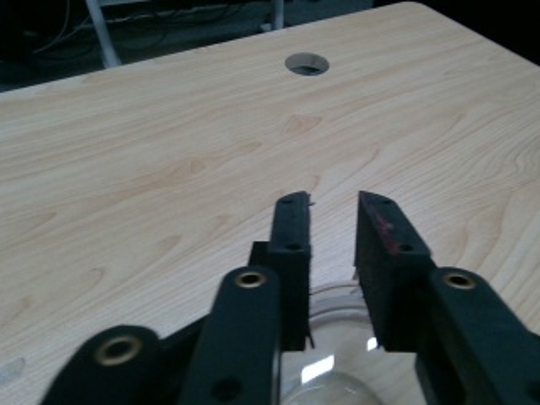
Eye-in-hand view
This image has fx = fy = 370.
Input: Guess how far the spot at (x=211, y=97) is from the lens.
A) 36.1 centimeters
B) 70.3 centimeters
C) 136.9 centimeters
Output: A)
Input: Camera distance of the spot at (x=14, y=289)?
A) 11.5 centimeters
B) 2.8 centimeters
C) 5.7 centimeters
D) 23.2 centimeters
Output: D)
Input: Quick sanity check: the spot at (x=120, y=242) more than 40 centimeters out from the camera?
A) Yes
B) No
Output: B)
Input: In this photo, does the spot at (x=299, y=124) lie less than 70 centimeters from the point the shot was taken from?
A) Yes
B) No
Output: A)
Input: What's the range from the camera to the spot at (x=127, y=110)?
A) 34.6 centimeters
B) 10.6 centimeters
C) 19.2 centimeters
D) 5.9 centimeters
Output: A)
